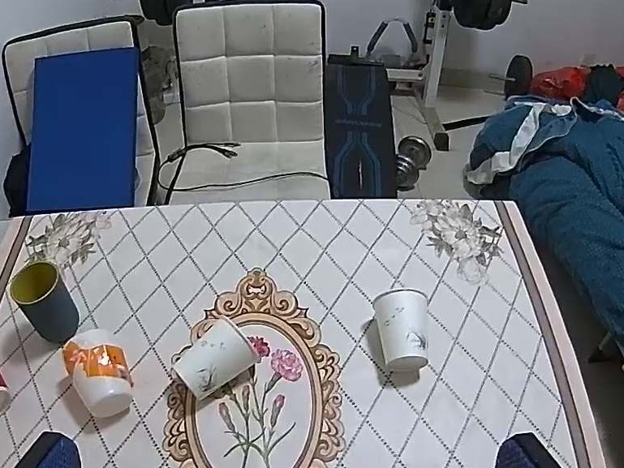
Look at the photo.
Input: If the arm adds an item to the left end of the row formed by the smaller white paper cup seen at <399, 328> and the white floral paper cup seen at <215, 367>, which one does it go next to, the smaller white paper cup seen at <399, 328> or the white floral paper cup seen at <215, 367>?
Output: The white floral paper cup.
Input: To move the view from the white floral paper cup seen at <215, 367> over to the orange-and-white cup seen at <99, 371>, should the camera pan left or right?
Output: Left.
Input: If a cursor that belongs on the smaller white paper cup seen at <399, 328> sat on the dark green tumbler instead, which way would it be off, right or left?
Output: Left.
